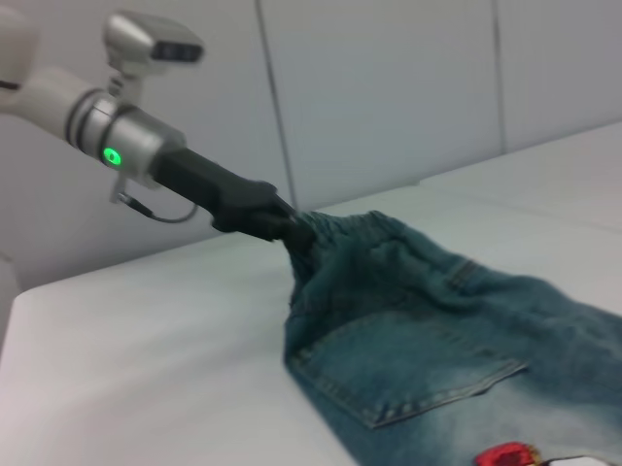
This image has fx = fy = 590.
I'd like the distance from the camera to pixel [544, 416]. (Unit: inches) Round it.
About 13 inches from the camera.
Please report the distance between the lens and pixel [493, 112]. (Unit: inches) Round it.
Around 37 inches.
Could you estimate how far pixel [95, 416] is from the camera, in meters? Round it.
Estimated at 0.44 meters.
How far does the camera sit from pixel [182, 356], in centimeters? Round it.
50 centimeters.
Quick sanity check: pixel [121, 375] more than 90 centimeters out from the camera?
No
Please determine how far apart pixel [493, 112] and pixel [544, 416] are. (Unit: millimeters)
700 millimeters
